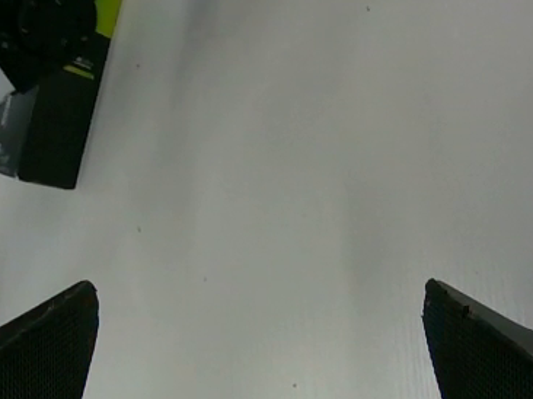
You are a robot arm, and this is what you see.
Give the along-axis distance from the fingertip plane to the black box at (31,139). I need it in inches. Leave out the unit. 10.4
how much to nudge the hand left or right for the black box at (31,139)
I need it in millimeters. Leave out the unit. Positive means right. -185
